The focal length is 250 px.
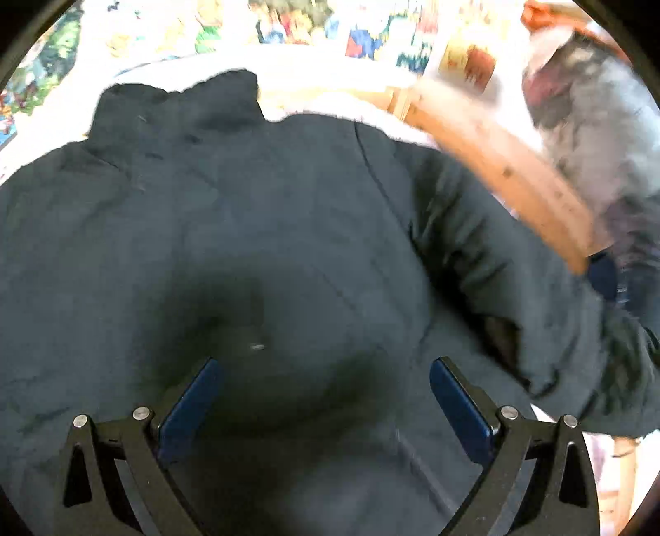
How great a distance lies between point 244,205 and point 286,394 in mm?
157

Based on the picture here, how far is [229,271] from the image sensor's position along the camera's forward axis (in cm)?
17.8

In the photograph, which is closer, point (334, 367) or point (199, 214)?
point (334, 367)

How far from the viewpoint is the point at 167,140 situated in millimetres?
225

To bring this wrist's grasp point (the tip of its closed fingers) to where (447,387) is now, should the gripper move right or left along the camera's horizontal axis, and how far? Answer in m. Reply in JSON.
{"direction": "right", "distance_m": 0.049}

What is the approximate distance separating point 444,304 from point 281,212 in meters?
0.165

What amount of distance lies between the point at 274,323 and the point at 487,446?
0.142m

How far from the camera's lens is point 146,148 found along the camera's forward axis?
21.5 centimetres

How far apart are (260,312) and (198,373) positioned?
0.260ft

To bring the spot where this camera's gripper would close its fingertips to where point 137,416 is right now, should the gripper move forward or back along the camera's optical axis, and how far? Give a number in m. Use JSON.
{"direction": "back", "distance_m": 0.072}

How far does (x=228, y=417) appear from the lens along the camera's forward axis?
0.432ft

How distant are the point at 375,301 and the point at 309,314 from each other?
5.1 cm

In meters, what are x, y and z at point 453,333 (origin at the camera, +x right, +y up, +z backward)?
(0.110, -0.041, -0.198)

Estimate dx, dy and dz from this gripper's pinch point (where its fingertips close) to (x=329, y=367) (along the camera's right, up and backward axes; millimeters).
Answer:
(3, -17, -29)

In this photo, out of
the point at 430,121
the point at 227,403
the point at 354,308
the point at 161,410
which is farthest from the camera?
the point at 430,121

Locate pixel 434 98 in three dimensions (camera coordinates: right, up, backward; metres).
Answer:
(0.265, 0.460, -0.456)

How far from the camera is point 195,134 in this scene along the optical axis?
0.778 feet

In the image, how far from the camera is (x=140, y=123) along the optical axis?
20.1cm

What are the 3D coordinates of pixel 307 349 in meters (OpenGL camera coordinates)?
(-0.012, -0.041, -0.162)

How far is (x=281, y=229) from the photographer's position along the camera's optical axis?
0.662 feet

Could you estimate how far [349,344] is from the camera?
16.9 centimetres

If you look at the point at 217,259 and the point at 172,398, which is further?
the point at 217,259

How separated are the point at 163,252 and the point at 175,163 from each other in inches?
4.96

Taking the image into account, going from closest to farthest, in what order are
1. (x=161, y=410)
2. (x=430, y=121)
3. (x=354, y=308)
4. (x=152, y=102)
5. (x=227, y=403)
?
(x=161, y=410) < (x=227, y=403) < (x=354, y=308) < (x=152, y=102) < (x=430, y=121)

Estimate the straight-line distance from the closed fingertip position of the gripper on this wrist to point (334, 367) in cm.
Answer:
3.5

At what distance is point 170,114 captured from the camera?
21.9 cm

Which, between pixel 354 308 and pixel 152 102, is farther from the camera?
pixel 152 102
